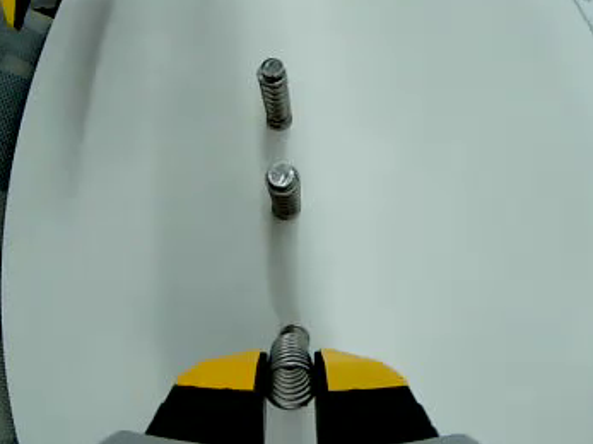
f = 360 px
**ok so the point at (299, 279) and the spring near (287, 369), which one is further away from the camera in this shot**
point at (299, 279)

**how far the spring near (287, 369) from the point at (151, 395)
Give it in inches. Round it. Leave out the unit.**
5

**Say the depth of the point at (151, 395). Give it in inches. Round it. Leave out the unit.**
7

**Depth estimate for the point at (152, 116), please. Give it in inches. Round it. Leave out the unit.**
9

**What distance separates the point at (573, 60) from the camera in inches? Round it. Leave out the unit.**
9

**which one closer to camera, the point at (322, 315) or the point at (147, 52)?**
point at (322, 315)

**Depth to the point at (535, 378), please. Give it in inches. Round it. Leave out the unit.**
7

